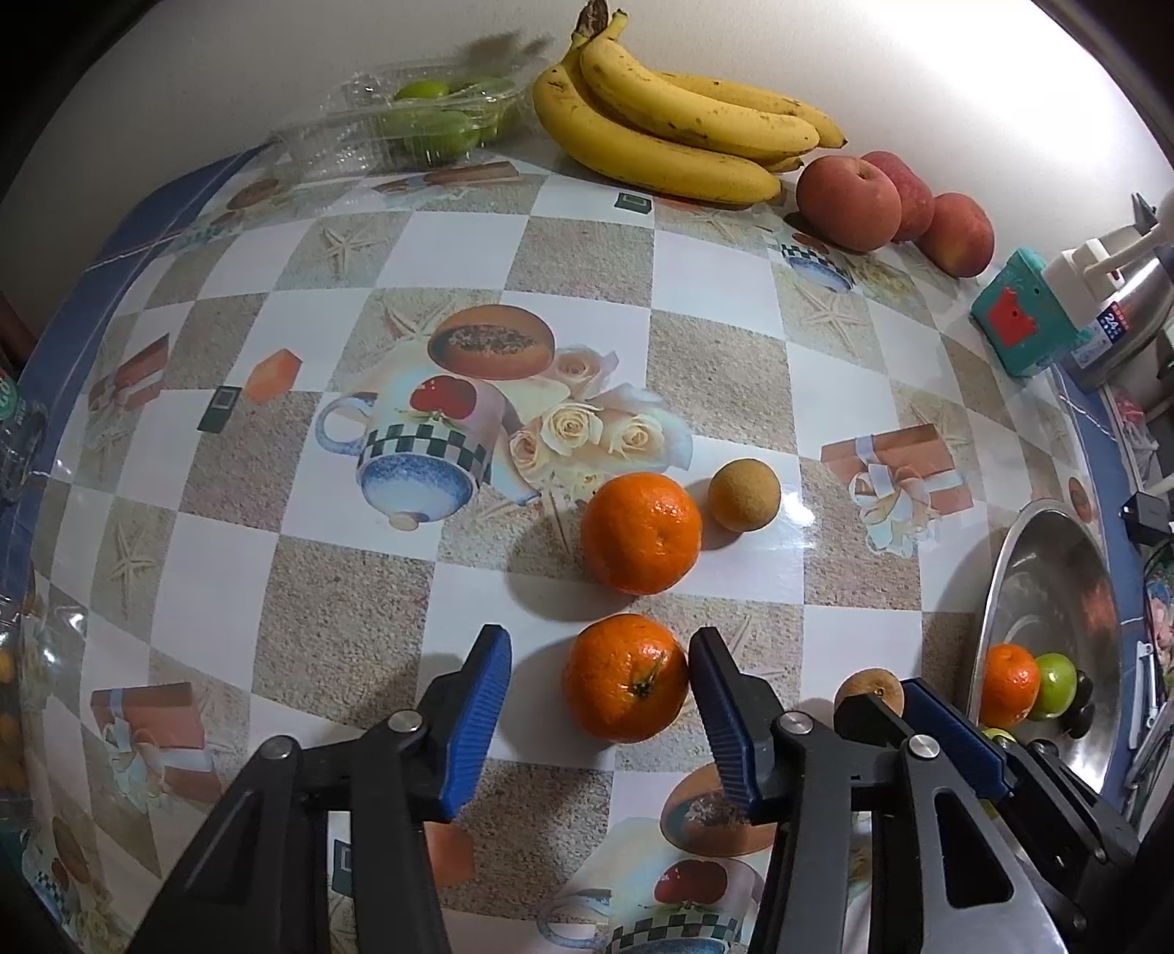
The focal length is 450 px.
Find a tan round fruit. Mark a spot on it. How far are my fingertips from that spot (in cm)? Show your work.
Where the fingertips would meet: at (593, 634), depth ≈ 13.1 cm
Tan round fruit: at (743, 494), depth ≈ 14.1 cm
Forward = object depth - fingertip depth = 14.1 - 13.1 = 1.0 cm
Right of the fingertips ≈ 4.9 cm
Down from the fingertips ≈ -4.2 cm
Distance = √(forward² + right² + down²) = √(1.0² + 4.9² + (-4.2)²) = 6.5 cm
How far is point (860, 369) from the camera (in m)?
0.19
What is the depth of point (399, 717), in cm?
7.5
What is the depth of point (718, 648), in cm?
10.5
